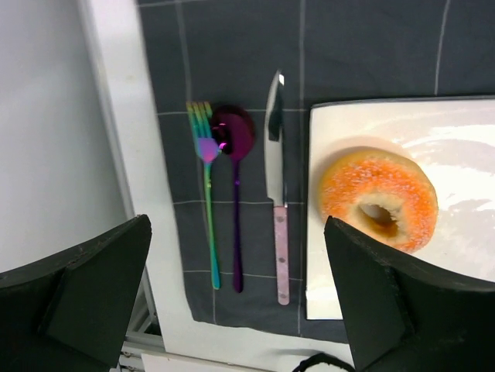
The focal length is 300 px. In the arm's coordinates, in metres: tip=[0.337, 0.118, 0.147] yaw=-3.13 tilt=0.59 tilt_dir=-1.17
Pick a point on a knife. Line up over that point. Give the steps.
Knife: pixel (275, 154)
Where the gripper would land: (279, 159)
Gap right in the picture ≈ -0.003 m
Gap up in the picture ≈ 0.005 m
Picture right, in the arm's axes = (cos(yaw), sin(yaw)) = (cos(-3.13), sin(-3.13)) = (-1.000, -0.012)
Picture up, in the arm's axes = (-sin(yaw), cos(yaw)) = (0.012, -1.000)
Move = gap right · picture right + gap up · picture up = -0.003 · (-1.000, -0.012) + 0.005 · (0.012, -1.000) = (0.003, -0.005) m
New position = tip + move = (0.337, 0.118) + (0.003, -0.005) = (0.340, 0.113) m
Distance to move = √(0.003² + (-0.005)²) = 0.006 m
Lined up already (within 0.02 m)? 0.006 < 0.02, so yes
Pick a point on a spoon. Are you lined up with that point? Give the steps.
Spoon: pixel (234, 139)
Where the gripper would land: (279, 159)
Gap right in the picture ≈ -0.035 m
Gap up in the picture ≈ 0.020 m
Picture right, in the arm's axes = (cos(yaw), sin(yaw)) = (cos(-3.13), sin(-3.13)) = (-1.000, -0.012)
Picture up, in the arm's axes = (-sin(yaw), cos(yaw)) = (0.012, -1.000)
Move = gap right · picture right + gap up · picture up = -0.035 · (-1.000, -0.012) + 0.020 · (0.012, -1.000) = (0.035, -0.020) m
New position = tip + move = (0.337, 0.118) + (0.035, -0.020) = (0.372, 0.098) m
Distance to move = √(0.035² + (-0.020)²) = 0.040 m
Lined up (within 0.02 m)? 0.040 ≥ 0.02, so no
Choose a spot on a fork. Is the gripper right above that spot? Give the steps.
Fork: pixel (205, 178)
Where the gripper would land: (279, 159)
Gap right in the picture ≈ -0.072 m
Gap up in the picture ≈ -0.022 m
Picture right, in the arm's axes = (cos(yaw), sin(yaw)) = (cos(-3.13), sin(-3.13)) = (-1.000, -0.012)
Picture up, in the arm's axes = (-sin(yaw), cos(yaw)) = (0.012, -1.000)
Move = gap right · picture right + gap up · picture up = -0.072 · (-1.000, -0.012) + (-0.022) · (0.012, -1.000) = (0.072, 0.023) m
New position = tip + move = (0.337, 0.118) + (0.072, 0.023) = (0.409, 0.141) m
Distance to move = √(0.072² + 0.023²) = 0.076 m
Lined up (within 0.02 m)? 0.076 ≥ 0.02, so no
